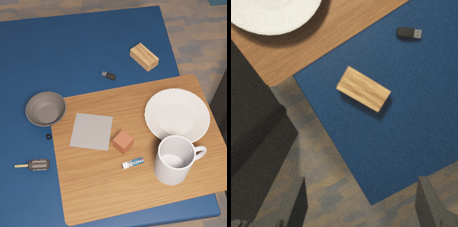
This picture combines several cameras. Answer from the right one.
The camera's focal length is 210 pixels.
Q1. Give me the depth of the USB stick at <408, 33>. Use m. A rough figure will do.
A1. 0.30 metres

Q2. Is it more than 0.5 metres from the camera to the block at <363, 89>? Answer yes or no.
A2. no

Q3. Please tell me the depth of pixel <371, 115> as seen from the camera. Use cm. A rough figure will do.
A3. 35 centimetres

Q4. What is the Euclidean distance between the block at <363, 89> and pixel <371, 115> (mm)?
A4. 58 millimetres

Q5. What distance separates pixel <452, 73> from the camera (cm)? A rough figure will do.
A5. 33 centimetres

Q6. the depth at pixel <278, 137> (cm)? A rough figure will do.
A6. 97 centimetres

